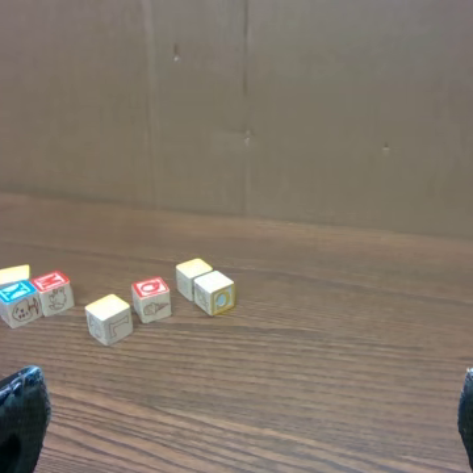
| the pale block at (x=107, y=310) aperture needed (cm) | 4.1 |
